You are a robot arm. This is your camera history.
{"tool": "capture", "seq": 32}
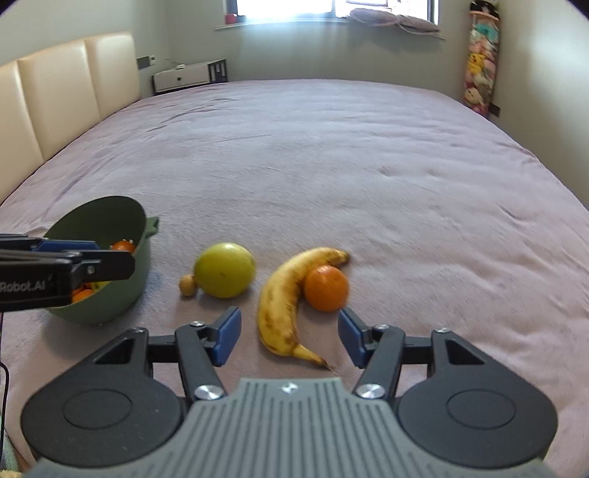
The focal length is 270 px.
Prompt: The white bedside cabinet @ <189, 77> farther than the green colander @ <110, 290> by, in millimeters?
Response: 1401 mm

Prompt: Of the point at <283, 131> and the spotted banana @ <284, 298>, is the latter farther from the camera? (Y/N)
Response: N

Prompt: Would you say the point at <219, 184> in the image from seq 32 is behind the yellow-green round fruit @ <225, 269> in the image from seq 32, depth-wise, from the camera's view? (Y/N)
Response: Y

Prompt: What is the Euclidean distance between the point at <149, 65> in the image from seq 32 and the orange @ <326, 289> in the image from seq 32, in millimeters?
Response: 2270 mm

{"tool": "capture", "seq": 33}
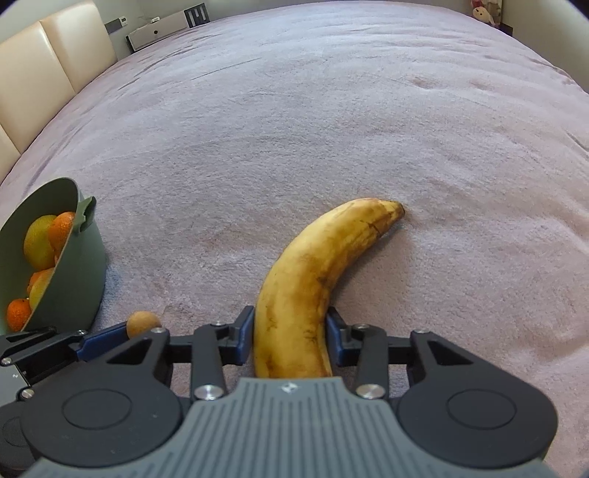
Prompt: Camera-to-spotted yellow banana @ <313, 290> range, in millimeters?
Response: 130 mm

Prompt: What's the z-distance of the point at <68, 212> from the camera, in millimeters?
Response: 180 mm

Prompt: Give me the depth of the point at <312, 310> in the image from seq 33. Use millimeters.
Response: 125 mm

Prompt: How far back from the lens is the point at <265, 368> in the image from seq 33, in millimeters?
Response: 113 mm

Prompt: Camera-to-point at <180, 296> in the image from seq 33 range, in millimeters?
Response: 193 mm

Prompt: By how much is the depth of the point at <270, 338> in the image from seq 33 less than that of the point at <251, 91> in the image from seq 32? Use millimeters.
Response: 1053 mm

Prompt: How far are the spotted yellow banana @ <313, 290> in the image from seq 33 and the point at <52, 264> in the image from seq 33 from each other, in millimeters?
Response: 257 mm

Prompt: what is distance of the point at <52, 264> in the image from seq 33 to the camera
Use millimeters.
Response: 199 mm

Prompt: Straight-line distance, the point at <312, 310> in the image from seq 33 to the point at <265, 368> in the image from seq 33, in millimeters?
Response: 34 mm

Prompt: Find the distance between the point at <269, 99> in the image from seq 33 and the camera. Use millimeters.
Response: 334 mm

